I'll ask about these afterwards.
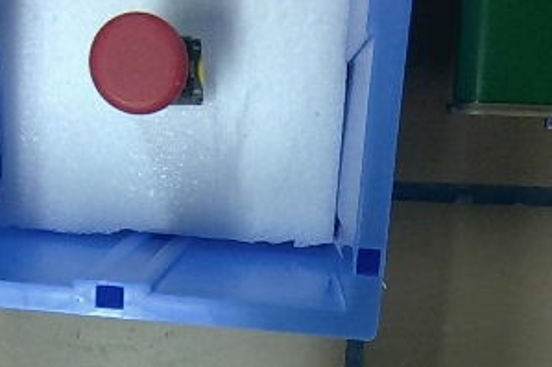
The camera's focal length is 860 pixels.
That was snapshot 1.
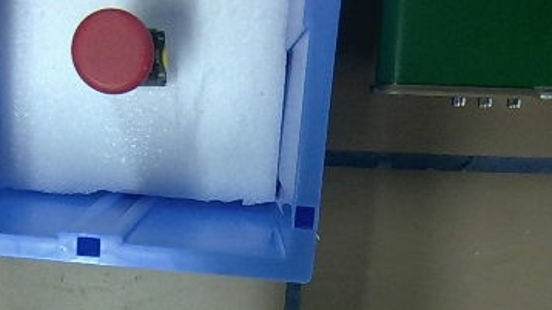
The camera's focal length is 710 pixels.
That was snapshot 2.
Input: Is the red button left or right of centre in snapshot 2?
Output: Left
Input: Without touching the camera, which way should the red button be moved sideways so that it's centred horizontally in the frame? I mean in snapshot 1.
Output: Right
